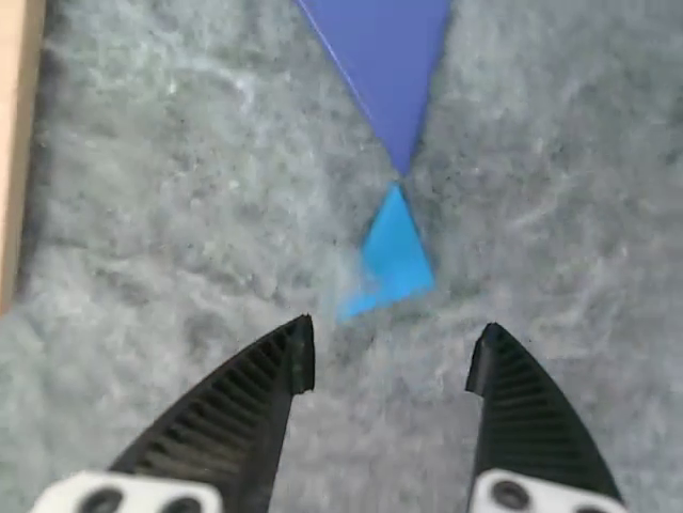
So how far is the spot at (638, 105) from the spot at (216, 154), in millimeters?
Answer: roughly 126 mm
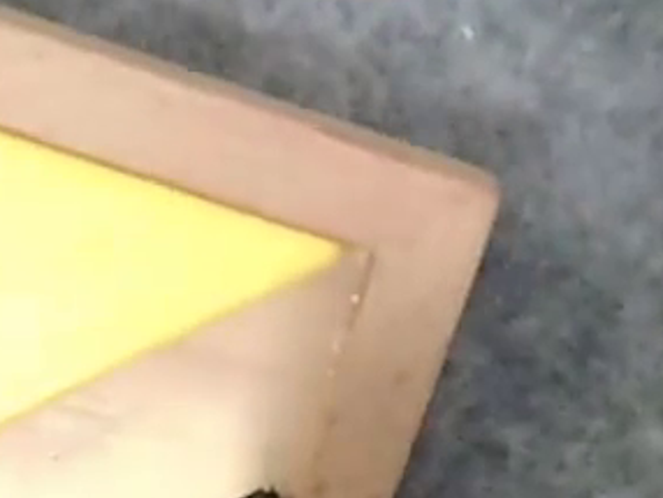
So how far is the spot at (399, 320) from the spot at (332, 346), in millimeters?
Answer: roughly 12 mm
